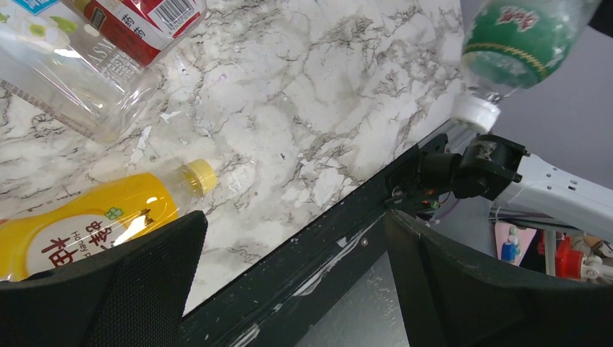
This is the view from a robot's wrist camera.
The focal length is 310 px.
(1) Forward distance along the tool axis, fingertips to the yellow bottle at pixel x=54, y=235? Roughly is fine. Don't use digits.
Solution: one centimetre
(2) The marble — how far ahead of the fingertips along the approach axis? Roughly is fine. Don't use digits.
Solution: twenty-five centimetres
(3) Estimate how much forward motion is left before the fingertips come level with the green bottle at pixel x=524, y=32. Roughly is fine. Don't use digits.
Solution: twelve centimetres
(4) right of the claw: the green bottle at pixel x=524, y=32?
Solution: yes
